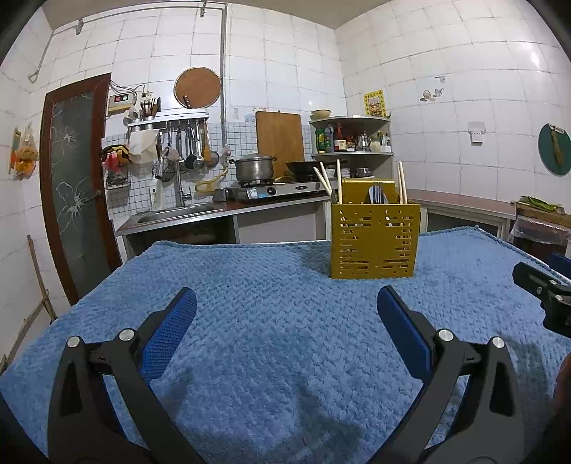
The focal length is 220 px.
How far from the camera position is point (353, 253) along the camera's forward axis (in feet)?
1.132

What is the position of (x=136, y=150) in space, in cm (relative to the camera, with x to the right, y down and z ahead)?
(-91.8, -47.6, 108.0)

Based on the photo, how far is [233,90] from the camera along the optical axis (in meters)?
1.471

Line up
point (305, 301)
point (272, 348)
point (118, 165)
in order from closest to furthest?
point (272, 348)
point (305, 301)
point (118, 165)

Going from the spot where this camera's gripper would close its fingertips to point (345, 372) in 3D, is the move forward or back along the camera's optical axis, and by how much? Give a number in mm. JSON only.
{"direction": "forward", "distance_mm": 44}

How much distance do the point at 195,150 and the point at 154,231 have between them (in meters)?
0.683

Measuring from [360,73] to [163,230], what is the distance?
2.255m

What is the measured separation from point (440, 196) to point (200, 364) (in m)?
1.535

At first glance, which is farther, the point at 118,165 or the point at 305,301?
the point at 118,165

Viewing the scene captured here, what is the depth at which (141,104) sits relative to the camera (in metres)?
1.106

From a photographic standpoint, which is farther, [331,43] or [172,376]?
[331,43]

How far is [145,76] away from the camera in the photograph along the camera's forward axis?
108.9cm

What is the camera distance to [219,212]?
41.16 inches

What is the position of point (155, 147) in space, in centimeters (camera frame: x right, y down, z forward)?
(-83.6, -51.5, 118.1)

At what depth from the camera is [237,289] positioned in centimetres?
34.4

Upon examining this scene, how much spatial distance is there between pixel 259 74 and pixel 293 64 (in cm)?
40.0

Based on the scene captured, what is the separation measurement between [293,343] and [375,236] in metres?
0.208

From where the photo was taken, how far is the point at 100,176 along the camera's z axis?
110.2 cm

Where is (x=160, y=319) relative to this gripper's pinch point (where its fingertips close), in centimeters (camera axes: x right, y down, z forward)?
(-5.1, 0.3, -5.6)

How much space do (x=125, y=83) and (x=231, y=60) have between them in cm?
87.1

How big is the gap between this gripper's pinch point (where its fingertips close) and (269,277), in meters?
0.256

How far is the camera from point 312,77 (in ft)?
5.898

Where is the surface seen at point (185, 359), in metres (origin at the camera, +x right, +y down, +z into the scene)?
(-0.110, 0.144, 0.193)

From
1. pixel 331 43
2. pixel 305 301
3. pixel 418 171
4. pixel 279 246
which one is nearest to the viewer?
pixel 305 301

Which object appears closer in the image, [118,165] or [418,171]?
[118,165]

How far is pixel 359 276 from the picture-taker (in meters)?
0.353

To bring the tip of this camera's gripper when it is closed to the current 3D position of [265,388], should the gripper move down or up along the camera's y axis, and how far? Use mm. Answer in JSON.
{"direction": "down", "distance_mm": 113}
